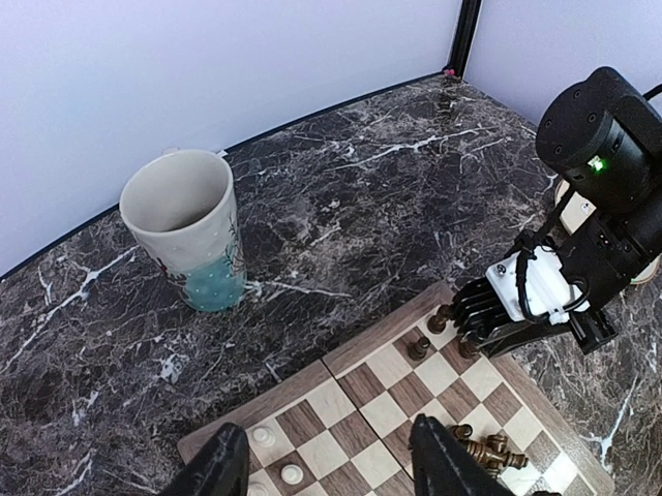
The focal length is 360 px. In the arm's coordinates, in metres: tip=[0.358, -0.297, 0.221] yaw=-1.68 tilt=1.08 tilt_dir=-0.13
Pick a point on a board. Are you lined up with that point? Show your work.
Board: pixel (338, 417)
Spot straight below the gripper: (320, 466)
Error right in the picture ~ 0.014 m
Error up in the picture ~ 0.040 m
Picture right, in the arm's axes = (cos(yaw), sin(yaw)) = (cos(-1.68), sin(-1.68)) = (-0.109, -0.994)
Picture up, in the arm's axes = (-sin(yaw), cos(yaw)) = (0.994, -0.109)
Move = error right * picture right + error up * picture up = 0.014 * (-0.109, -0.994) + 0.040 * (0.994, -0.109) = (0.038, -0.018) m
New position = tip + move = (0.358, -0.297) + (0.038, -0.018) = (0.396, -0.315) m
Distance to move = sqrt(0.038**2 + (-0.018)**2) = 0.042 m
Lined up (within 0.02 m)? 0.042 >= 0.02, so no
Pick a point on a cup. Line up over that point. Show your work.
Cup: pixel (178, 204)
Spot straight below the gripper: (320, 466)
Error right in the picture ~ -0.130 m
Error up in the picture ~ 0.205 m
Picture right, in the arm's axes = (cos(yaw), sin(yaw)) = (cos(-1.68), sin(-1.68)) = (-0.109, -0.994)
Picture up, in the arm's axes = (-sin(yaw), cos(yaw)) = (0.994, -0.109)
Move = error right * picture right + error up * picture up = -0.130 * (-0.109, -0.994) + 0.205 * (0.994, -0.109) = (0.218, 0.107) m
New position = tip + move = (0.358, -0.297) + (0.218, 0.107) = (0.576, -0.190) m
Distance to move = sqrt(0.218**2 + 0.107**2) = 0.243 m
Lined up before moving (within 0.02 m)? 0.243 >= 0.02, so no
